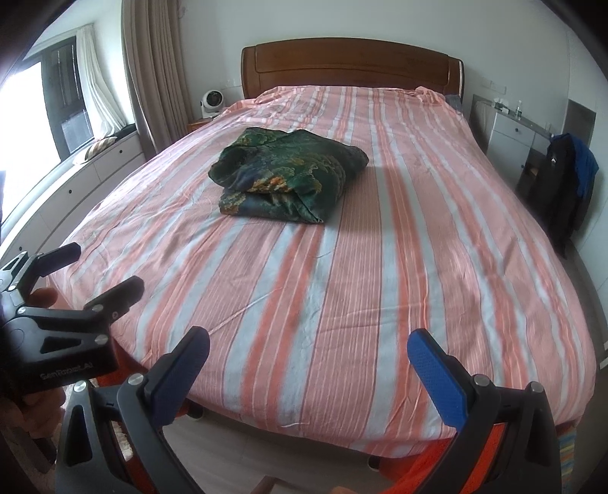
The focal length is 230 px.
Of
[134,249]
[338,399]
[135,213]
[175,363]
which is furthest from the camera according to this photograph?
[135,213]

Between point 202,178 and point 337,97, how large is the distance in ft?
3.931

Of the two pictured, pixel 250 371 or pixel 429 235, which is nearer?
pixel 250 371

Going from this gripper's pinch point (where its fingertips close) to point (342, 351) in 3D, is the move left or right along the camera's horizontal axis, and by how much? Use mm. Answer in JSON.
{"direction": "right", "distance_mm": 46}

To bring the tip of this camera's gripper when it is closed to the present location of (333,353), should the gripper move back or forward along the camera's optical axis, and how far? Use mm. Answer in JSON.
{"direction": "forward", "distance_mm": 149}

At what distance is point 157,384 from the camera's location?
0.060 m

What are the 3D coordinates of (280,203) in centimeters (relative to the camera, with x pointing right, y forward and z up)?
(-4.8, 44.1, 11.0)

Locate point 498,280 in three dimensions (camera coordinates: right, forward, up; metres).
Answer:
(0.367, 0.329, -0.037)

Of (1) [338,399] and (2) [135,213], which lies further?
(2) [135,213]

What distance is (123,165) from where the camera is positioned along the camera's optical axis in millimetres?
1461

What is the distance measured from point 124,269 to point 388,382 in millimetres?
530

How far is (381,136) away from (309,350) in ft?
3.104

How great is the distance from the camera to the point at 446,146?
0.834 meters

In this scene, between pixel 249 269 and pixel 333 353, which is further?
pixel 249 269

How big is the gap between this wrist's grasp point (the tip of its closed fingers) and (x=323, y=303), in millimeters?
203

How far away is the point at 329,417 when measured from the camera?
23.3 centimetres

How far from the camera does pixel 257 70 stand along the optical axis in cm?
147.7

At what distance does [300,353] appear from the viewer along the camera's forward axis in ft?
0.922

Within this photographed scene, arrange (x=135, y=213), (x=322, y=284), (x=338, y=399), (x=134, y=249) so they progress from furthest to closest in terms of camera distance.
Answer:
(x=135, y=213), (x=134, y=249), (x=322, y=284), (x=338, y=399)

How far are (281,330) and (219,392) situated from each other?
120mm

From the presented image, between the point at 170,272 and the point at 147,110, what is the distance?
2047mm

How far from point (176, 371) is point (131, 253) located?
500mm

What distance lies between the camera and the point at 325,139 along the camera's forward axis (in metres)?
0.517

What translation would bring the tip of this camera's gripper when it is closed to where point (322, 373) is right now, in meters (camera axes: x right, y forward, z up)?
(0.020, 0.133, -0.102)

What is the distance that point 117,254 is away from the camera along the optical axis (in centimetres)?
42.2

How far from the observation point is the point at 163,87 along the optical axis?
1414mm

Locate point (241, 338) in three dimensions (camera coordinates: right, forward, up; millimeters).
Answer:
(-87, 298, -106)
